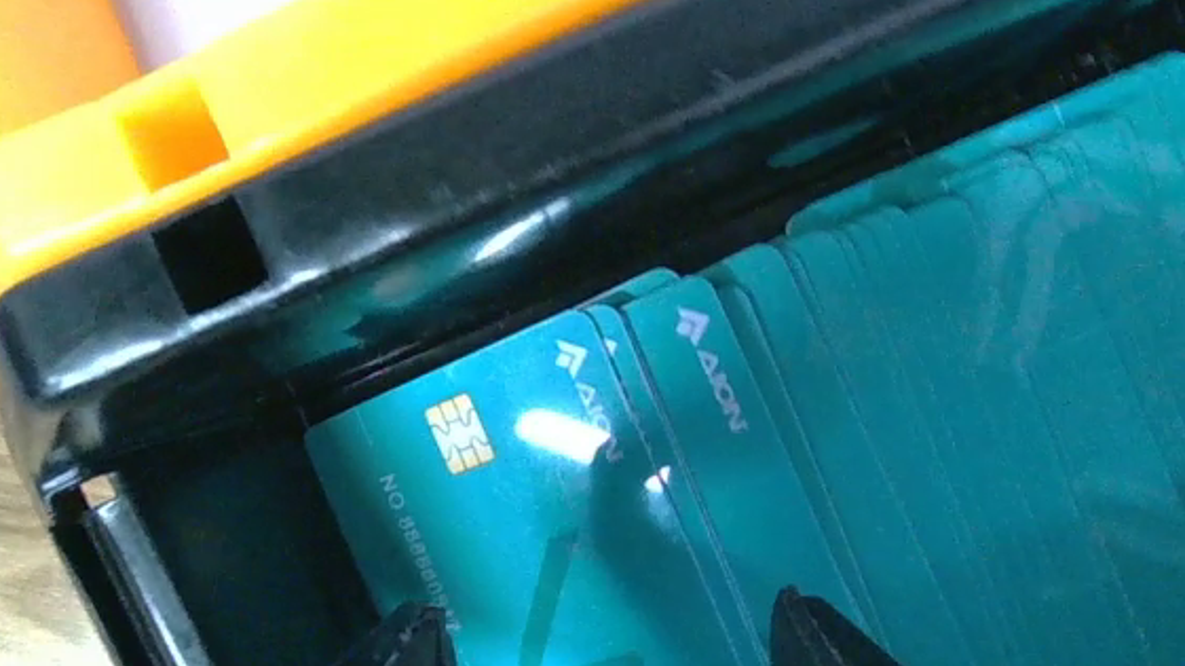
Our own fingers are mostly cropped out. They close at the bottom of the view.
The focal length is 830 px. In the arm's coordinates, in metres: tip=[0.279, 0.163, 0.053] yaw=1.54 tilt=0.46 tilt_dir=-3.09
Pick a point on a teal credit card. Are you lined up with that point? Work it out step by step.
Teal credit card: at (495, 493)
Where the gripper would land: (620, 590)
Error right in the image ~ -0.018 m
Error up in the image ~ 0.014 m
Image right, in the arm's axes = (cos(yaw), sin(yaw)) = (cos(1.54), sin(1.54)) = (0.031, 1.000)
Image up, in the arm's axes = (-sin(yaw), cos(yaw)) = (-1.000, 0.031)
Move = error right * image right + error up * image up = -0.018 * (0.031, 1.000) + 0.014 * (-1.000, 0.031) = (-0.015, -0.018) m
Target = tip + move = (0.279, 0.163) + (-0.015, -0.018) = (0.264, 0.145) m
Length of the move = sqrt((-0.015)**2 + (-0.018)**2) = 0.023 m
Lined up (within 0.02 m)? 0.023 >= 0.02, so no
